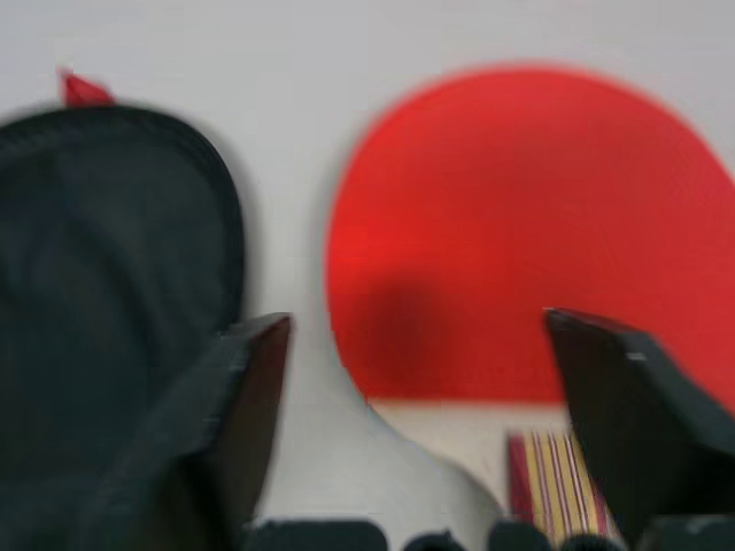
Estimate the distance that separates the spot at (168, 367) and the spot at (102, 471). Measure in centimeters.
3.9 centimeters.

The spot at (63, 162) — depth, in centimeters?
20.0 centimeters.

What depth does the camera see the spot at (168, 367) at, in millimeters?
168 millimeters.

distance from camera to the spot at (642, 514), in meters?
0.068 meters.

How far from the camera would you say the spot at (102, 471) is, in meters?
0.153 meters.

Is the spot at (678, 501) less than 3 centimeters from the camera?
No.

